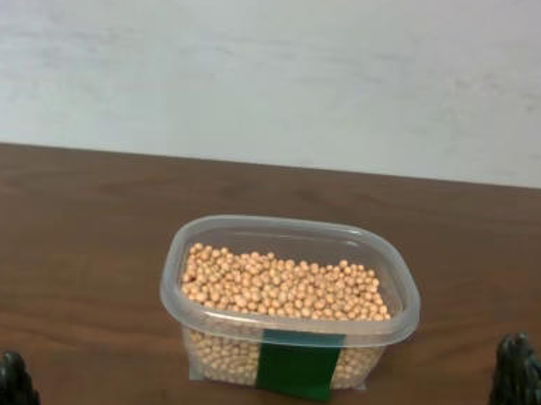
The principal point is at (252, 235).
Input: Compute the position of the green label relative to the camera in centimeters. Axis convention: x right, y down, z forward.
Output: (2.6, 7.9, 27.6)
